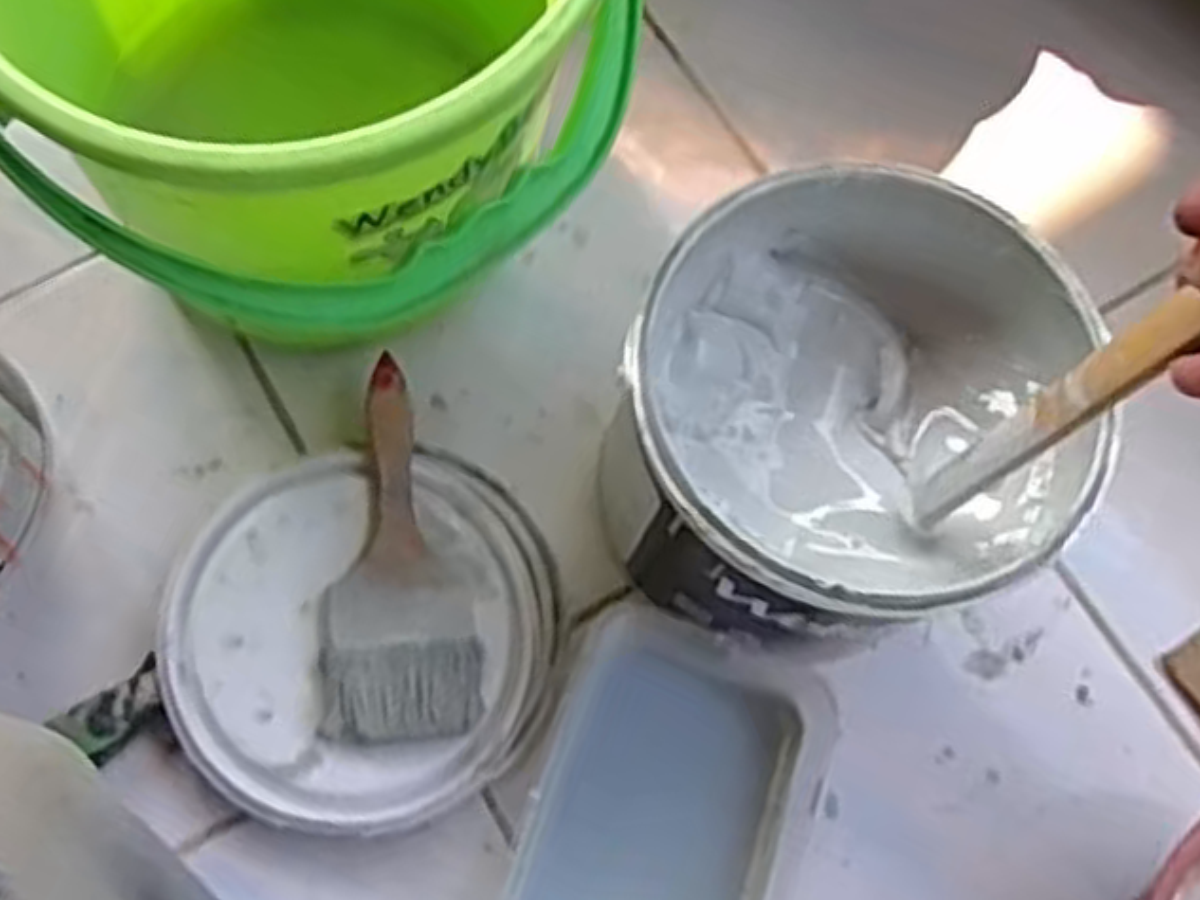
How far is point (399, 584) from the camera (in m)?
0.599
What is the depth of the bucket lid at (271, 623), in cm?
59.7
